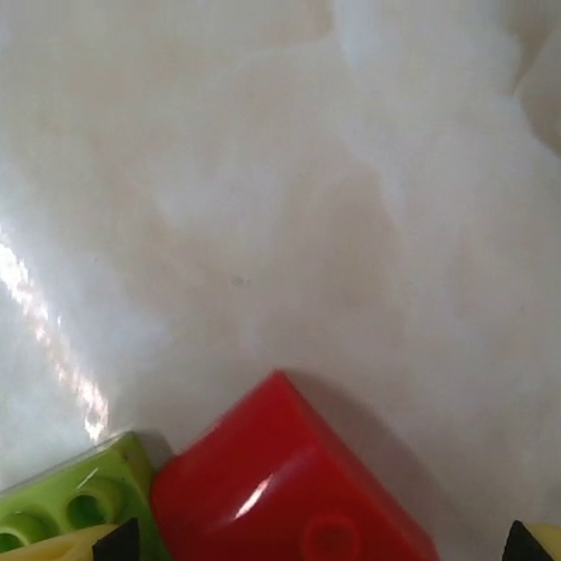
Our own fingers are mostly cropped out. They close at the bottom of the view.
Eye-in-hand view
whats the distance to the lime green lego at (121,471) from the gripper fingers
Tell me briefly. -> 1.5 inches in a straight line.
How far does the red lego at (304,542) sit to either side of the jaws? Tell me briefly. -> 0.1 inches to the left or so.
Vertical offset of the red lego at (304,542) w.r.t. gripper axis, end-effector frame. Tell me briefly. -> I'd say 0.2 inches up.
